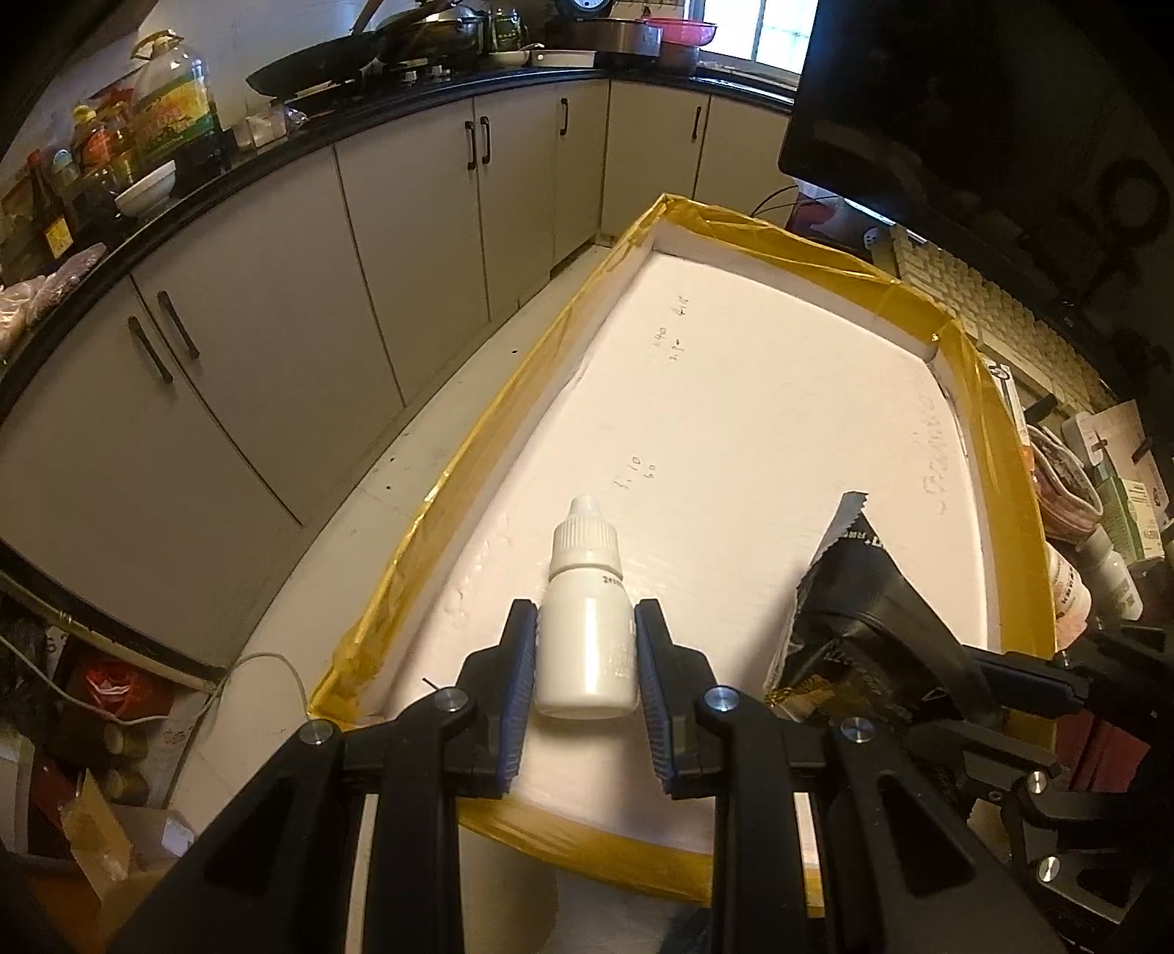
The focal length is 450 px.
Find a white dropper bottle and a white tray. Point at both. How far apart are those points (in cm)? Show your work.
White dropper bottle: at (588, 617), depth ~ 10.7 cm
White tray: at (514, 397), depth ~ 14.1 cm
Difference across the image ~ 6.5 cm
Depth difference = 14.1 - 10.7 = 3.4 cm
Distance = sqrt(difference across the image**2 + depth difference**2) = sqrt(6.5**2 + 3.4**2) = 7.3 cm
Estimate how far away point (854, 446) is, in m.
0.188
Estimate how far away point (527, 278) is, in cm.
130.3
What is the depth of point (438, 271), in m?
0.912
